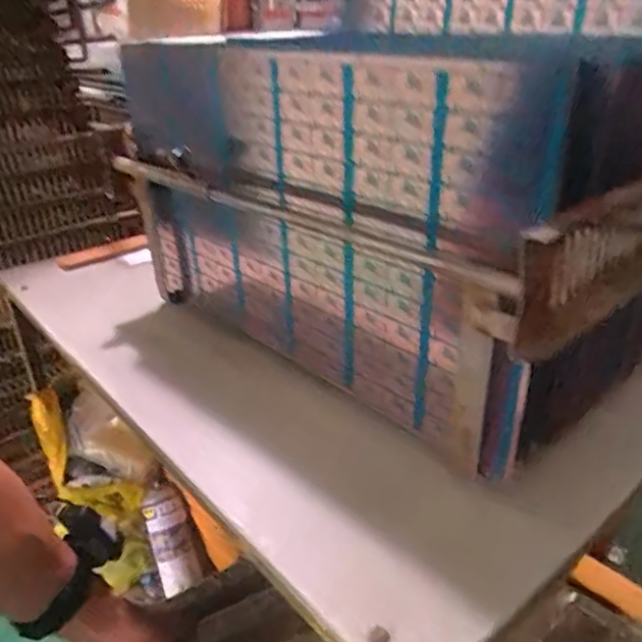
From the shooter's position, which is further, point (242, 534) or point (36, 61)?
point (36, 61)

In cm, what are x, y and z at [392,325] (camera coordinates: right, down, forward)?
(6.0, 0.4, 49.2)

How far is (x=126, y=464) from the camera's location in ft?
3.228

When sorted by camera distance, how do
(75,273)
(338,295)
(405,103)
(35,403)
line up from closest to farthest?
(405,103), (338,295), (75,273), (35,403)

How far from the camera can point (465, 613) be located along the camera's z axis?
0.361 metres

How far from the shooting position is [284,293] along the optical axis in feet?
1.943

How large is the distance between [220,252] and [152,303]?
0.568 ft

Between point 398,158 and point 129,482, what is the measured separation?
2.517 feet

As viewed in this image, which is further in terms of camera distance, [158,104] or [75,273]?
[75,273]

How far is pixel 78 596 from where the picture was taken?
1.771 ft

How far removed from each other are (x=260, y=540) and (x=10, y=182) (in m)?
0.910

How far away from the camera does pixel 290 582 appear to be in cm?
38.5

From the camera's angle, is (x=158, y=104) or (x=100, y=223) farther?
(x=100, y=223)

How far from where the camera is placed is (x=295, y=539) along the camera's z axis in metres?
0.419

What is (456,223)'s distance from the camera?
16.17 inches

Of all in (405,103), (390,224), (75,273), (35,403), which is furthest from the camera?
(35,403)

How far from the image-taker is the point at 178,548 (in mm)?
963

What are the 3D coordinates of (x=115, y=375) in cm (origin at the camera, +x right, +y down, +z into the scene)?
(-21.1, 5.6, 60.6)

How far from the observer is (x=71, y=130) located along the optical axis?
104.7 cm

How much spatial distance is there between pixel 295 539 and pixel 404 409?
0.155 m

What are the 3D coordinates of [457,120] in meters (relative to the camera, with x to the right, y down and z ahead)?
(0.087, -0.128, 0.376)

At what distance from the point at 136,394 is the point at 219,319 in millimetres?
171

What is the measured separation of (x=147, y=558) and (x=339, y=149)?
77.9 centimetres
